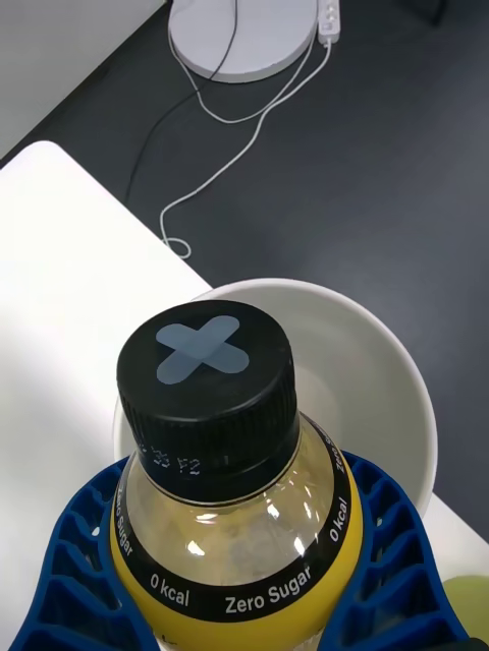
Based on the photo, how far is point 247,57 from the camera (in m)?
1.489

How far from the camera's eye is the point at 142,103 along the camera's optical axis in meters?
1.556

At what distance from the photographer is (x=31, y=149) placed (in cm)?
61.6

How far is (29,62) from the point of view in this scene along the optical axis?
1382 millimetres

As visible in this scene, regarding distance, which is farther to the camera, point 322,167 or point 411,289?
point 322,167

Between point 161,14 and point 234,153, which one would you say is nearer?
point 234,153

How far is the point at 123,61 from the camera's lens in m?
1.621

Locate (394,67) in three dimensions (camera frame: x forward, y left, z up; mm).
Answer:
(1451, -566, 960)

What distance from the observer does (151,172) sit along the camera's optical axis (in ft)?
4.833

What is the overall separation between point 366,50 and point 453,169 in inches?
23.24

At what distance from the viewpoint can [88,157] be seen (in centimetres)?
152.7

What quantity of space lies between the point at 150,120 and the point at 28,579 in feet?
5.026

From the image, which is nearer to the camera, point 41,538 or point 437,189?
point 41,538

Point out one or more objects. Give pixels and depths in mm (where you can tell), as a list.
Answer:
- plastic bottle (209, 387)
- gray bin (397, 356): 264 mm

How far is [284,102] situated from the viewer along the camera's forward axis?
147.3 cm

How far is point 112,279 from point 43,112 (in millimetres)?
1421

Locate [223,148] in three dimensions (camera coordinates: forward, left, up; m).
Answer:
(1.457, 0.061, 0.662)

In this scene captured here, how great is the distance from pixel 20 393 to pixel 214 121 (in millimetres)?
1308
